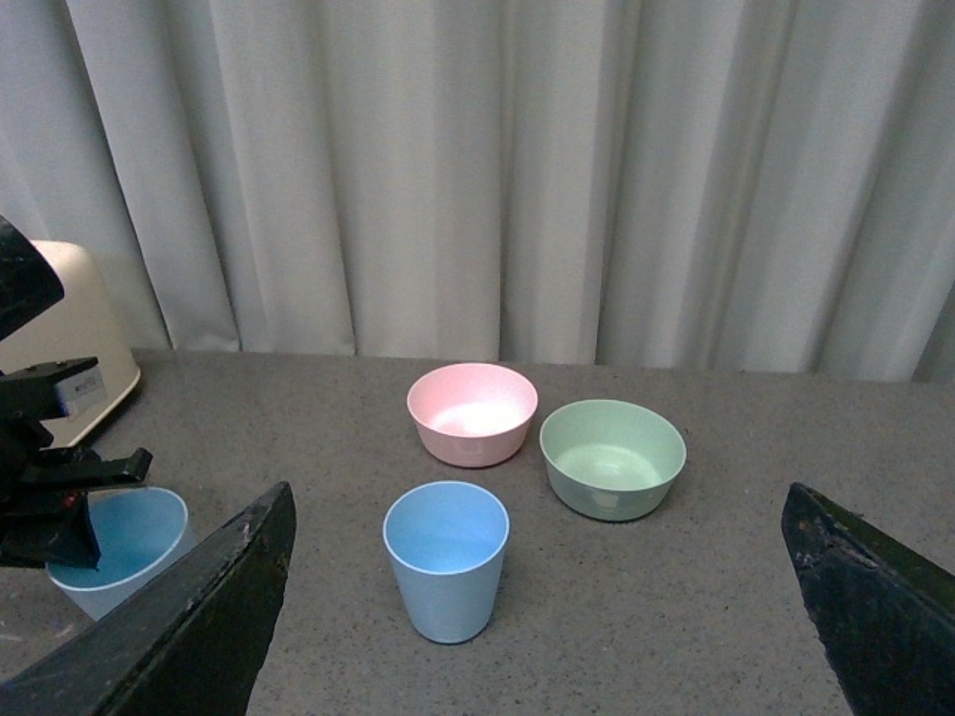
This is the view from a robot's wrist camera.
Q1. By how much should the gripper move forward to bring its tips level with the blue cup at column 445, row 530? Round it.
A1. 0.22 m

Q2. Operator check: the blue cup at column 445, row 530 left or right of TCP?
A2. left

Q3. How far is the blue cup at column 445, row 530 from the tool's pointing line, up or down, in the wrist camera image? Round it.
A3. down: 0.24 m

